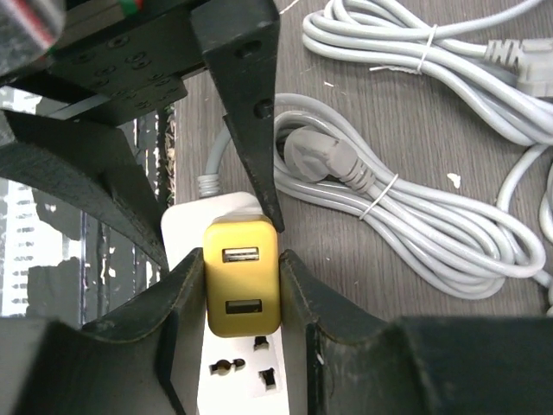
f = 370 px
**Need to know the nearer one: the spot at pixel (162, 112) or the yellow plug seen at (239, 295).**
The yellow plug seen at (239, 295), I think.

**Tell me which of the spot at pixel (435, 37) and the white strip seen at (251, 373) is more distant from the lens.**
The spot at pixel (435, 37) sits farther back.

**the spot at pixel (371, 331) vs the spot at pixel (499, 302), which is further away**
The spot at pixel (499, 302), it's more distant.

